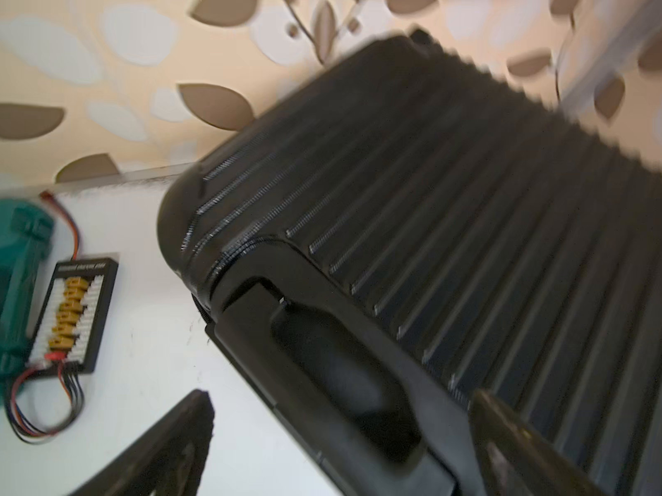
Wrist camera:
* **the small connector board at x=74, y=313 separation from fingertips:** 41.6 cm
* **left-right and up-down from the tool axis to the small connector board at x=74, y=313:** 33.2 cm to the left; 13.7 cm down
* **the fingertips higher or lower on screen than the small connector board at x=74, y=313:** lower
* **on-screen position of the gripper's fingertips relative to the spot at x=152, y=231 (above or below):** below
